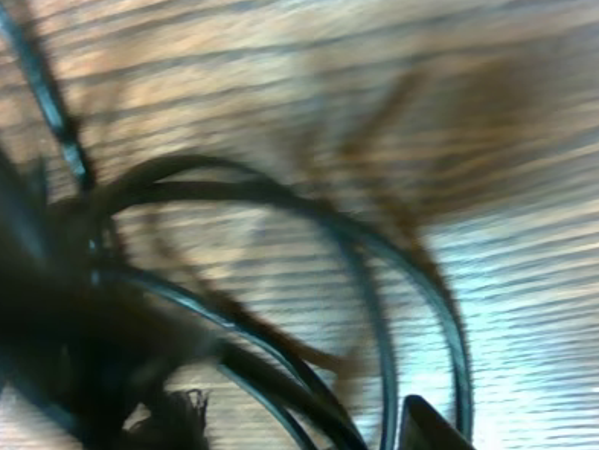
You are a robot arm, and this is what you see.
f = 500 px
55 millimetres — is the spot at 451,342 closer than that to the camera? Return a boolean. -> false
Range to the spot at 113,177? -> That's 137 millimetres.
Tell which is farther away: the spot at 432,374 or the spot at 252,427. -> the spot at 252,427
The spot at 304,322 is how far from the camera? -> The depth is 140 millimetres.
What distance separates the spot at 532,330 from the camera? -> The spot at 532,330 sits about 125 millimetres away.
